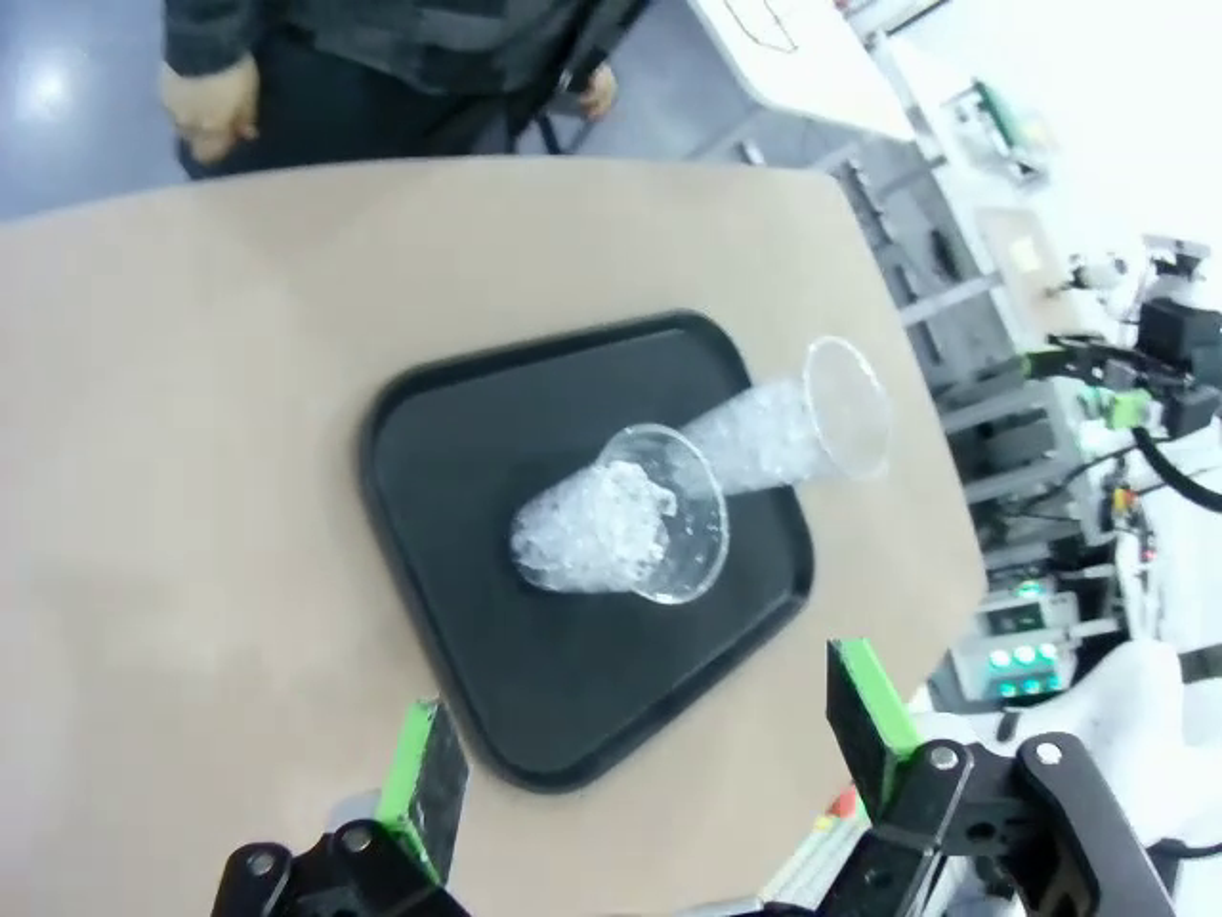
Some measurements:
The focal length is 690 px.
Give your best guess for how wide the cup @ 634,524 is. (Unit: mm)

Just about 110 mm.

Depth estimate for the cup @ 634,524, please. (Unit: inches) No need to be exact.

About 14 in.

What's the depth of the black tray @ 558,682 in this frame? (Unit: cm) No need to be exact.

Approximately 41 cm.

